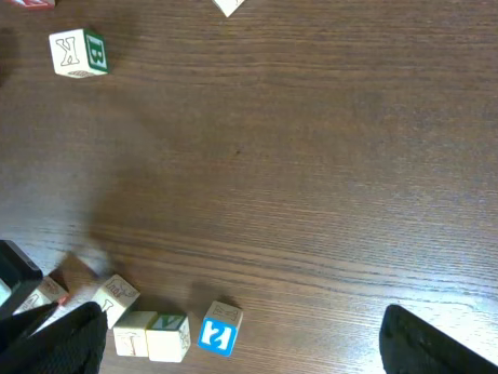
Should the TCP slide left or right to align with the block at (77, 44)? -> left
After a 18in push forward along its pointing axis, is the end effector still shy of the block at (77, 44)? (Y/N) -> N
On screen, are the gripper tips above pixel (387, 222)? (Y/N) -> N
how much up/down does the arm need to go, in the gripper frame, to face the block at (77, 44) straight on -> up 2.5in
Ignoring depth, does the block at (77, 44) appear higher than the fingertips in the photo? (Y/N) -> Y
